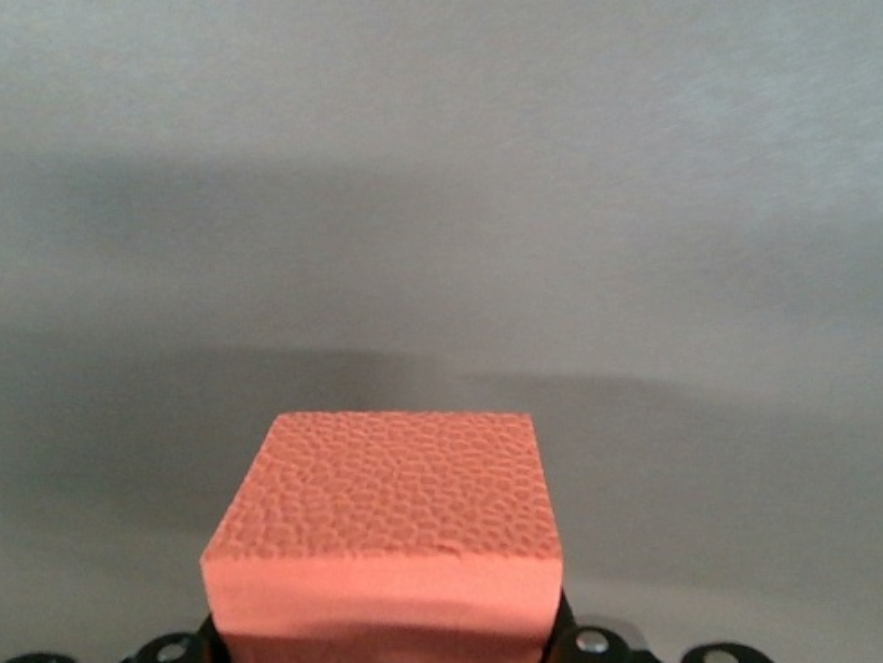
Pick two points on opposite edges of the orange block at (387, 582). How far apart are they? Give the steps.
Real size ≈ 6.0 cm
Opposite edges: (204, 582), (560, 582)
Apparent size = 560 - 204 = 356 px
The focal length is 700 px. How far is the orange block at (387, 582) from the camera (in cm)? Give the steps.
Depth = focal length * real size / apparent size = 700 * 6.0 / 356 = 11.8 cm
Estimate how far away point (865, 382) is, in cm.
23.5
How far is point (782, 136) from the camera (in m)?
0.219
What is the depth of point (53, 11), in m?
0.229
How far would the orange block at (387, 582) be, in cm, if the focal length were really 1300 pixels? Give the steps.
Depth = focal length * real size / apparent size = 1300 * 6.0 / 356 = 21.9 cm
